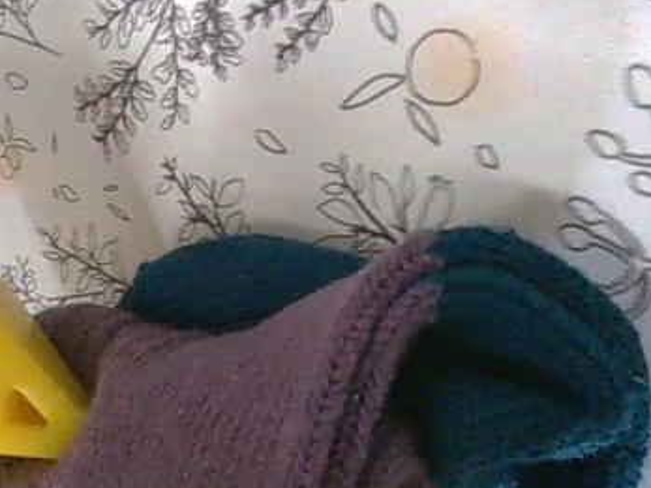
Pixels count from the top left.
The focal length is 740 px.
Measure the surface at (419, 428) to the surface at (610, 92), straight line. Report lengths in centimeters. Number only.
4.1

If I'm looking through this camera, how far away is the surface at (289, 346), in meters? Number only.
0.077

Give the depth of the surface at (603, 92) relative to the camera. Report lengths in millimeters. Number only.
82

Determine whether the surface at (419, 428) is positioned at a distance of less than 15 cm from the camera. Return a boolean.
True

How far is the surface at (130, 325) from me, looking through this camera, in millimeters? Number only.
110

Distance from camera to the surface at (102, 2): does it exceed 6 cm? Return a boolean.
True

